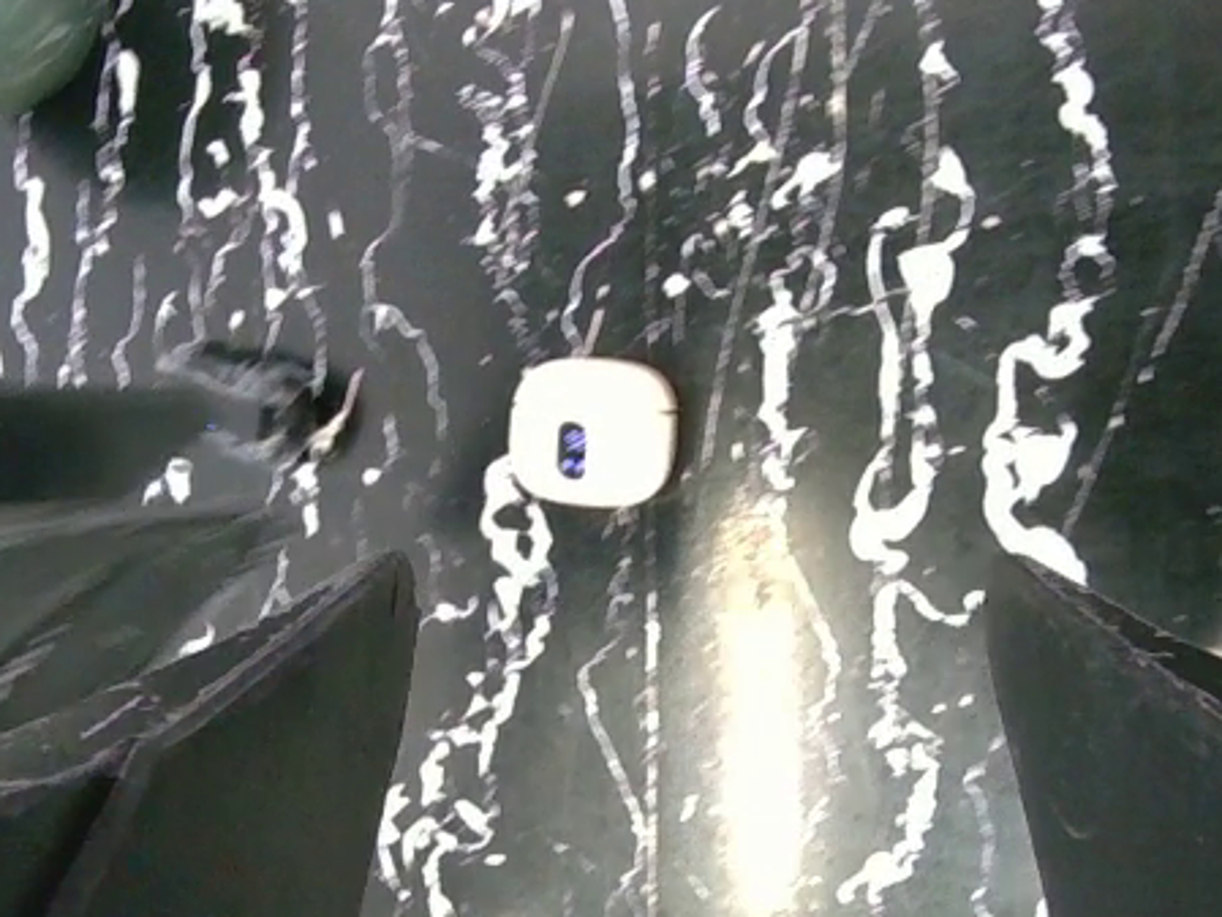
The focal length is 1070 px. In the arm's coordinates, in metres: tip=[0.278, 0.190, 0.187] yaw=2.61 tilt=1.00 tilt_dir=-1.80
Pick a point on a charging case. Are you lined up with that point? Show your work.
Charging case: pixel (594, 417)
Spot straight below the gripper: (953, 542)
Offset right in the picture ≈ -0.103 m
Offset up in the picture ≈ 0.038 m
Picture right, in the arm's axes = (cos(yaw), sin(yaw)) = (cos(2.61), sin(2.61)) = (-0.862, 0.507)
Picture up, in the arm's axes = (-sin(yaw), cos(yaw)) = (-0.507, -0.862)
Move = offset right · picture right + offset up · picture up = -0.103 · (-0.862, 0.507) + 0.038 · (-0.507, -0.862) = (0.070, -0.085) m
Goal = tip + move = (0.278, 0.190) + (0.070, -0.085) = (0.348, 0.105) m
Length of the move = √(0.070² + (-0.085)²) = 0.110 m
Lined up (within 0.02 m)? 0.110 ≥ 0.02, so no
